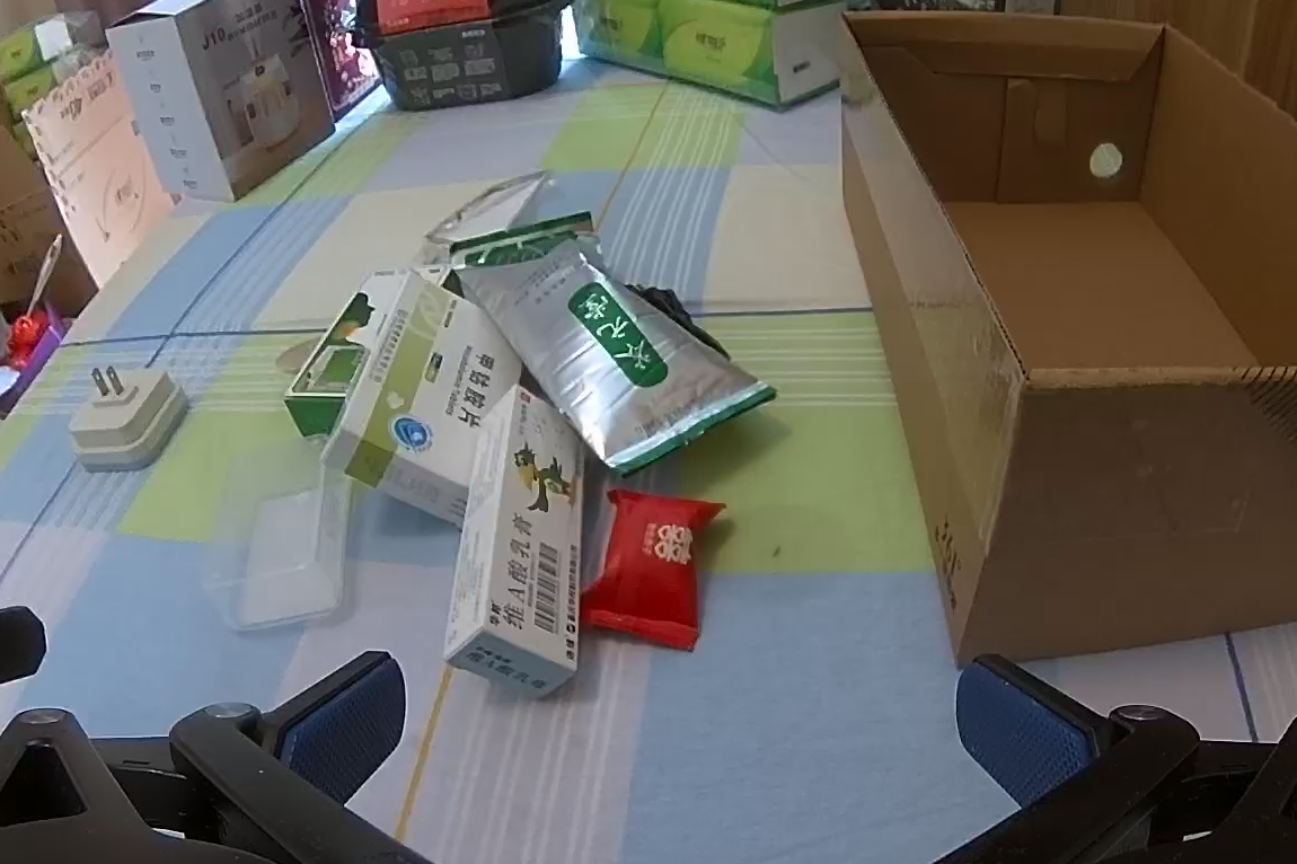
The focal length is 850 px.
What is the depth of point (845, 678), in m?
0.284
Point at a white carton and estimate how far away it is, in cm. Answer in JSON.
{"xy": [511, 626], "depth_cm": 26.7}
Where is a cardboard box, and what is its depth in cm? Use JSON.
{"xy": [217, 61], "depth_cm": 55.7}
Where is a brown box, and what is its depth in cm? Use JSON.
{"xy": [1200, 393], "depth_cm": 18.9}
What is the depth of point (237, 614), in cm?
32.5
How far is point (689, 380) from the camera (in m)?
0.353
